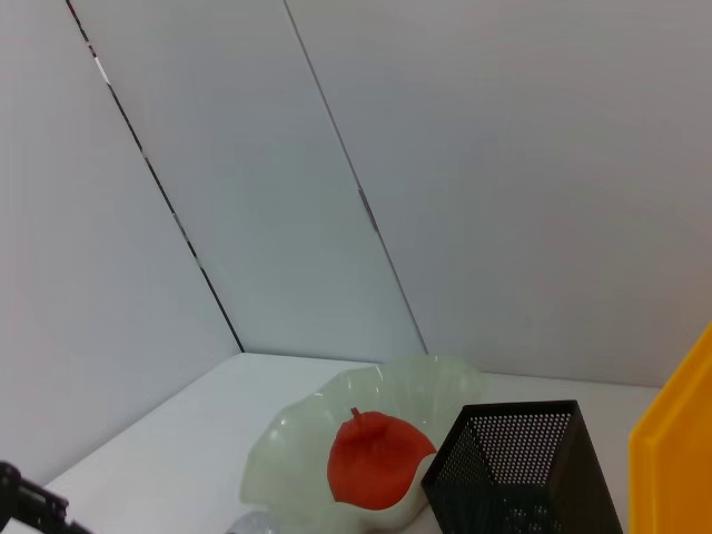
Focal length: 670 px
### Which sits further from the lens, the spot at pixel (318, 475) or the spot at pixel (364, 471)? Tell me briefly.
The more distant is the spot at pixel (318, 475).

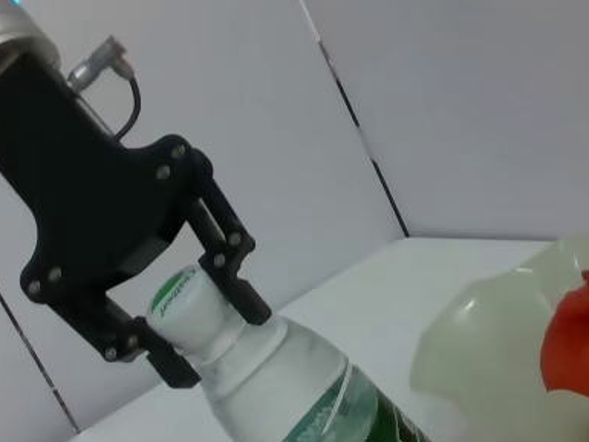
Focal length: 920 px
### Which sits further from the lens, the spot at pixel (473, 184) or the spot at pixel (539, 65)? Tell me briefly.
The more distant is the spot at pixel (473, 184).

